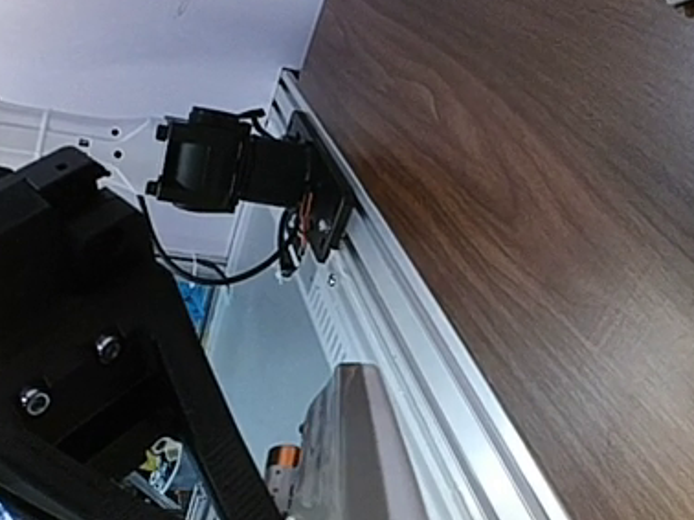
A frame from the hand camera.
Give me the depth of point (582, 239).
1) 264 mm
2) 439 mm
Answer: 1) 264 mm
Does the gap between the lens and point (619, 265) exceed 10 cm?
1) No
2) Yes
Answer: 2) Yes
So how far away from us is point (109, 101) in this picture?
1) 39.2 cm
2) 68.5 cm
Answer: 2) 68.5 cm
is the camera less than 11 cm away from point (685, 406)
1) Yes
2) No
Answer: 2) No
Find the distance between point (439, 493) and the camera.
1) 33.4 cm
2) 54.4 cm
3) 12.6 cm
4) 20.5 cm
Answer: 1) 33.4 cm
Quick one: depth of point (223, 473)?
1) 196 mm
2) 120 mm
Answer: 2) 120 mm
